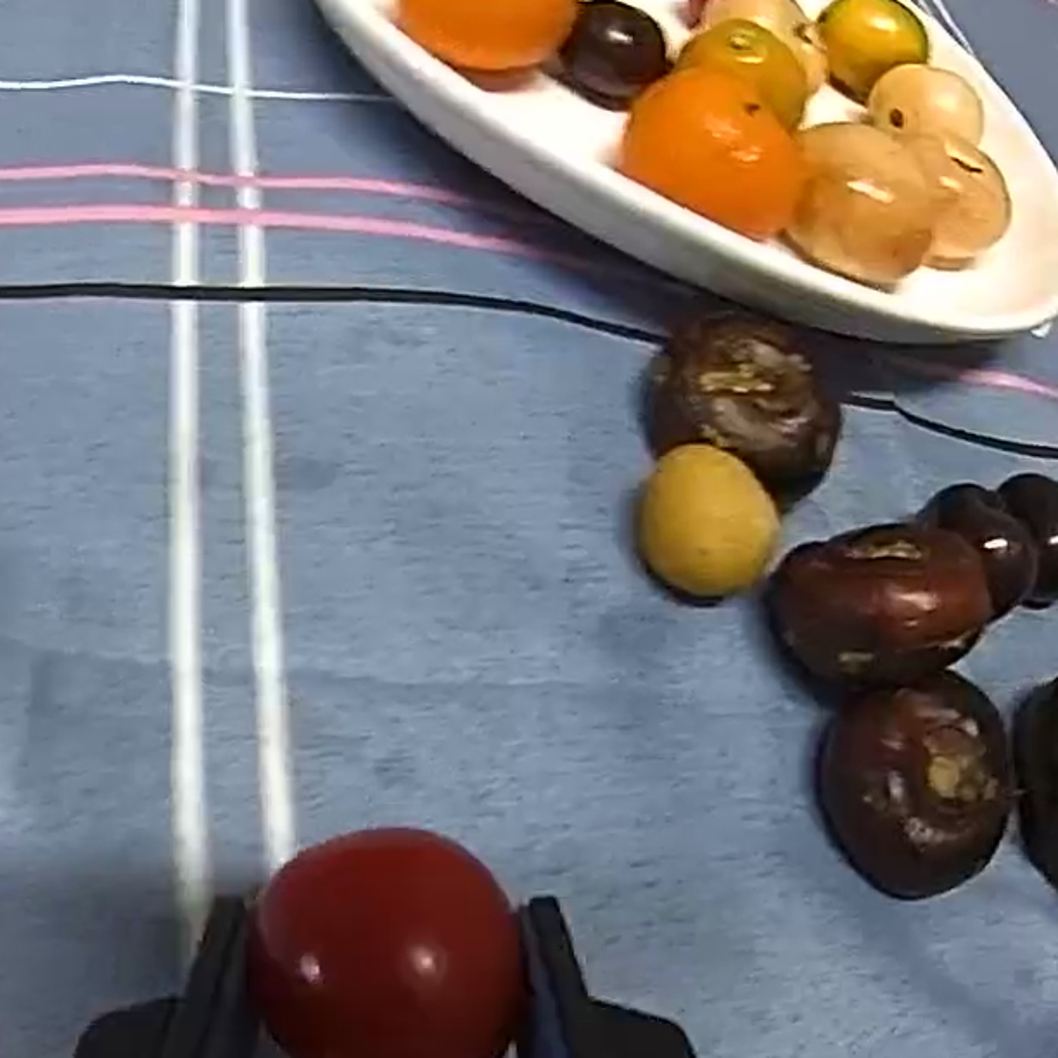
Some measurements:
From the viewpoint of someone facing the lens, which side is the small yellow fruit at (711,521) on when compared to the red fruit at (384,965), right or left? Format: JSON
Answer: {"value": "left"}
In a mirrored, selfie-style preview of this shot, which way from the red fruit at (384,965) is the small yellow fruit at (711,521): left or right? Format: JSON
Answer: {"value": "left"}
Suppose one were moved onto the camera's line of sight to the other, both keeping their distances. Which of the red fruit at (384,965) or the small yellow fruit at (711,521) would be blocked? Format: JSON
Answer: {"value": "the small yellow fruit"}
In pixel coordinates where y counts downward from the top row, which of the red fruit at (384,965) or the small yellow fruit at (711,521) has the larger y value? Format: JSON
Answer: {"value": "the red fruit"}
